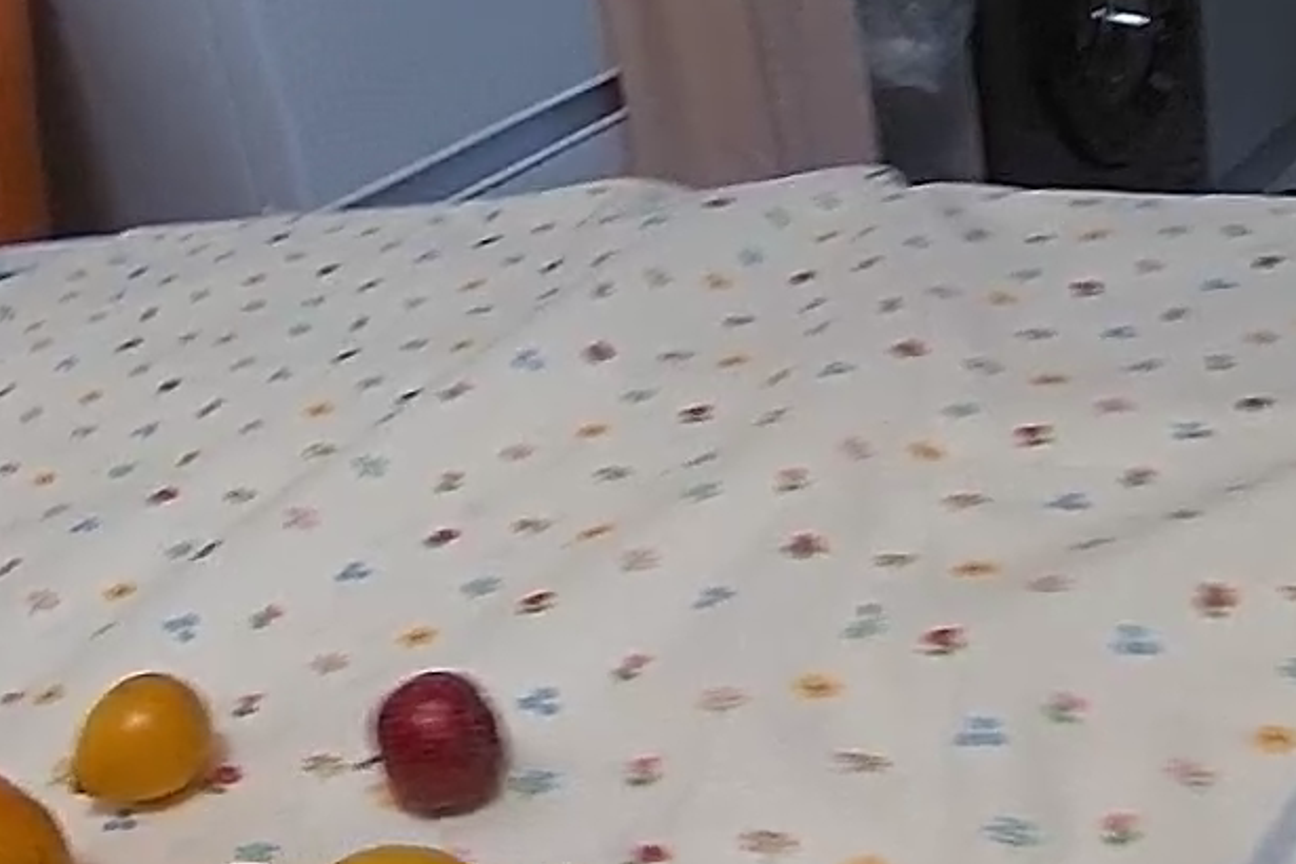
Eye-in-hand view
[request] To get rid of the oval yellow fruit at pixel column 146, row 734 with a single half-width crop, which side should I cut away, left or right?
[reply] left
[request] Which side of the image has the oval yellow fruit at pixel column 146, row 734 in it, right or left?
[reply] left
